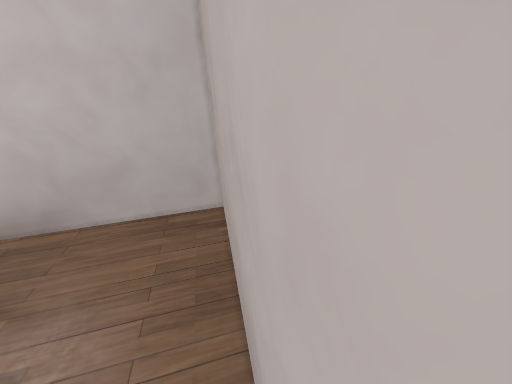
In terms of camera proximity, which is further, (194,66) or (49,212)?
(49,212)

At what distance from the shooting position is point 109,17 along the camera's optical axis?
1.097m

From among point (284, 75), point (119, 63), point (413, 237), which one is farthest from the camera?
point (119, 63)

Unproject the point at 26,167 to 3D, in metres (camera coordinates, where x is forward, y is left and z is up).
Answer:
(1.352, 1.622, 0.173)

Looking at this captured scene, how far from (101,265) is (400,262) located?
1.744m

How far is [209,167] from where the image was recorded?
5.492 feet

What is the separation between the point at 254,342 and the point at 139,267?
1.112 m

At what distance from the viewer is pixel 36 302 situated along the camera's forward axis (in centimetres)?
109.9

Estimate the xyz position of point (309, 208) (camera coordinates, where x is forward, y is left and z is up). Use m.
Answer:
(0.091, -0.026, -0.008)

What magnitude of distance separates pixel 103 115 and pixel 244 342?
1639mm

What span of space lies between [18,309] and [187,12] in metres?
1.971

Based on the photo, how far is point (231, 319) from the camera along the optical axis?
1000mm

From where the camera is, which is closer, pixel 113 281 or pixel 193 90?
pixel 113 281

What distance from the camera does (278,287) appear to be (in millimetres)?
172

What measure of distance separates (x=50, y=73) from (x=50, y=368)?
61.29 inches

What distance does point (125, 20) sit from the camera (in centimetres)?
111.8

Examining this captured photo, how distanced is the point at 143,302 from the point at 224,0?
1352 mm

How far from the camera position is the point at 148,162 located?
5.027 feet

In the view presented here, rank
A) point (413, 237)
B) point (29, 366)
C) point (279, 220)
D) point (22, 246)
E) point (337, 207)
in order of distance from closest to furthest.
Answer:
point (413, 237)
point (337, 207)
point (279, 220)
point (29, 366)
point (22, 246)

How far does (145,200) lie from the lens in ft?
5.513

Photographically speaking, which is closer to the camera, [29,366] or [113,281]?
[29,366]

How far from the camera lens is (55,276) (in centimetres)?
124.5

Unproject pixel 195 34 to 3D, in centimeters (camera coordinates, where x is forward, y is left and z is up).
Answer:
(122.3, 38.7, 100.7)
